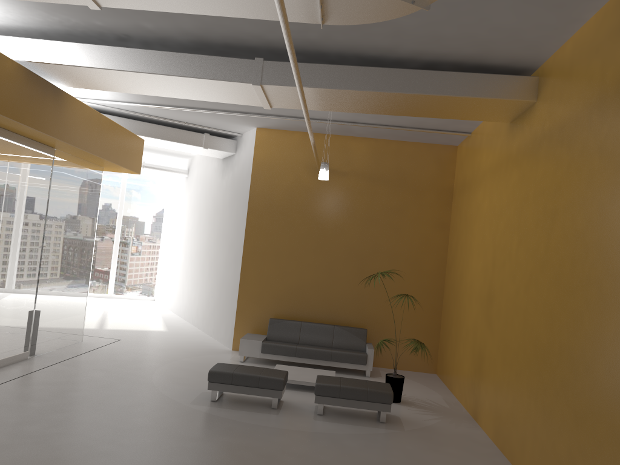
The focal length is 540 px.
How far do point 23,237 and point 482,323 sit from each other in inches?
265

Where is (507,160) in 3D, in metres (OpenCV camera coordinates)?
(2.64, -0.96, 7.17)

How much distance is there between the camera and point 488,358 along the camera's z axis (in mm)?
7123

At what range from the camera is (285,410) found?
6963 millimetres

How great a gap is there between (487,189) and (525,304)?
260cm

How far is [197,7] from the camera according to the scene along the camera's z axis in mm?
4746

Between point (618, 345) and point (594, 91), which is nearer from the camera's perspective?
point (618, 345)

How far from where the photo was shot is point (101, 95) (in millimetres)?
9635

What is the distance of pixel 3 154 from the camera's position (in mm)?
7195

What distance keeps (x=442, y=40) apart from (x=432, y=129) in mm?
3867

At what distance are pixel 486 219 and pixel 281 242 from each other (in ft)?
13.9

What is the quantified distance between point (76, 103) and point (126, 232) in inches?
394

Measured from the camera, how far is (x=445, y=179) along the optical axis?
10.6 metres

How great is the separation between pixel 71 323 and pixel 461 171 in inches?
299

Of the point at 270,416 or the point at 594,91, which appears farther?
the point at 270,416

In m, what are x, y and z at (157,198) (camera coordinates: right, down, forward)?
(-5.10, -1.12, 17.91)

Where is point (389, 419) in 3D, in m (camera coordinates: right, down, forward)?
(1.04, 2.46, 7.05)

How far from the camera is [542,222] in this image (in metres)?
5.67

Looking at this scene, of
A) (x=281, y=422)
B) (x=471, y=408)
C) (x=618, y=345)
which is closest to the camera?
(x=618, y=345)

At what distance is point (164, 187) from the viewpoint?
1801 centimetres

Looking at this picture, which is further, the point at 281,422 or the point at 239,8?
the point at 281,422

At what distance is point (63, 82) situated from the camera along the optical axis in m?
7.36

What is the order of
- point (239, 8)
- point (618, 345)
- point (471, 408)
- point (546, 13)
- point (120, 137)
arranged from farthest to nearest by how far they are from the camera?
point (120, 137), point (471, 408), point (546, 13), point (239, 8), point (618, 345)
